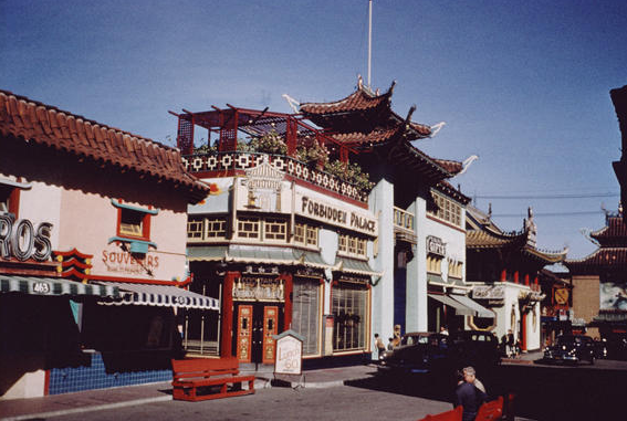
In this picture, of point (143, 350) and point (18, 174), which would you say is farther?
point (143, 350)

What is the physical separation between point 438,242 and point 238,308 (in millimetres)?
17648

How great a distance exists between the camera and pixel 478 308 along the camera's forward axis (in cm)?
4095

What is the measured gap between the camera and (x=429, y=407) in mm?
16209

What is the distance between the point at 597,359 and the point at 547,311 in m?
16.4

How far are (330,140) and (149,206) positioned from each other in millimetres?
11986

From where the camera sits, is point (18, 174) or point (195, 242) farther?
point (195, 242)

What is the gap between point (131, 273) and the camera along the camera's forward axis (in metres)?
17.8

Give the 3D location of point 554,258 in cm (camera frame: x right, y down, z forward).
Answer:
(2152, 424, 5510)

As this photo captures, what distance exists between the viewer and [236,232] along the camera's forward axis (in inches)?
938

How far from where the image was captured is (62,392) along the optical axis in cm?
1569

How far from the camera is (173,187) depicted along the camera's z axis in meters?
19.2

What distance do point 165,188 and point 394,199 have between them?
18.9m

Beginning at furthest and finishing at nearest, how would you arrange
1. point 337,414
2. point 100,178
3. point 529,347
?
point 529,347 → point 100,178 → point 337,414

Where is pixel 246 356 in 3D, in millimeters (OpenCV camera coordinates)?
(-2555, 5532, 23526)

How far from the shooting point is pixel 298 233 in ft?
81.7

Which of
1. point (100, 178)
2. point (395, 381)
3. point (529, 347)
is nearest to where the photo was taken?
point (100, 178)

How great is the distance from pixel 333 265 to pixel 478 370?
287 inches

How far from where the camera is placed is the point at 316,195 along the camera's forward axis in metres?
26.1

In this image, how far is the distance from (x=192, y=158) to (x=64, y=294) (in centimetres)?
1194

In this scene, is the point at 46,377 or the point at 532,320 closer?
the point at 46,377

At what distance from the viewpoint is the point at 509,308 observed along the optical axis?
45.9 metres

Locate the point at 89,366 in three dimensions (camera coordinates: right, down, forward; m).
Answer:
(-5.94, 4.13, 16.48)
